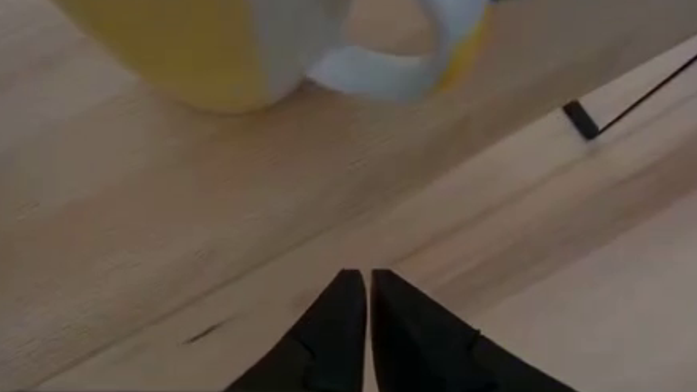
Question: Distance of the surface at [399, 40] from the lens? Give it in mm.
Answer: I'd say 174 millimeters.

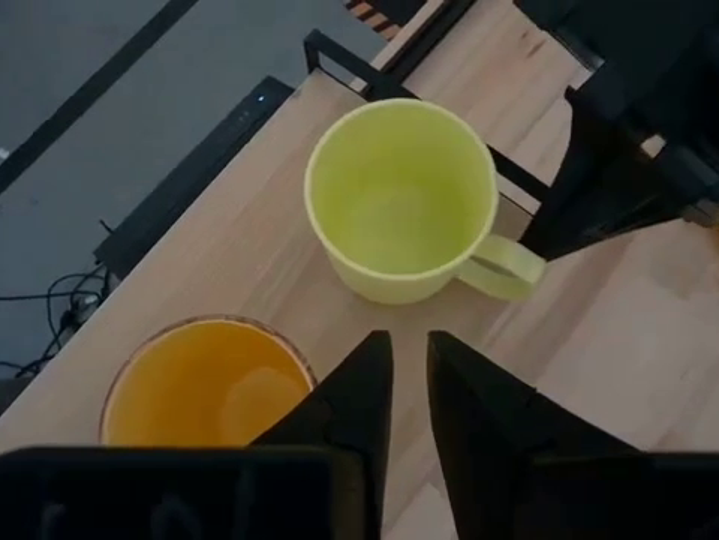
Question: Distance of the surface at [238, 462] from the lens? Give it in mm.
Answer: I'd say 36 millimeters.

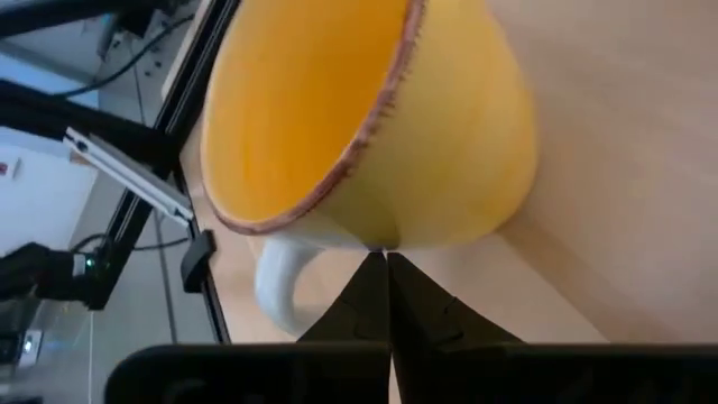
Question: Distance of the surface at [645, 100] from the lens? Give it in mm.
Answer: I'd say 125 millimeters.

